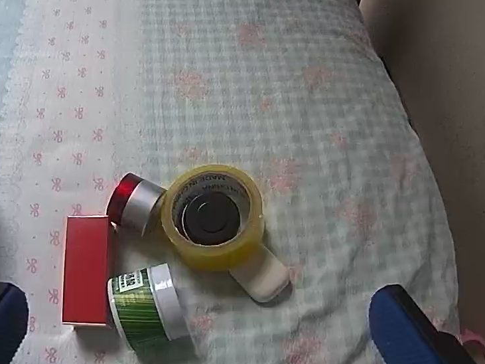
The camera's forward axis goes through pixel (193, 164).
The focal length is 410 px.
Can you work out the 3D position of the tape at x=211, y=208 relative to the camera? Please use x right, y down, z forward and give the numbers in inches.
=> (0.6, 1.3, 14.6)
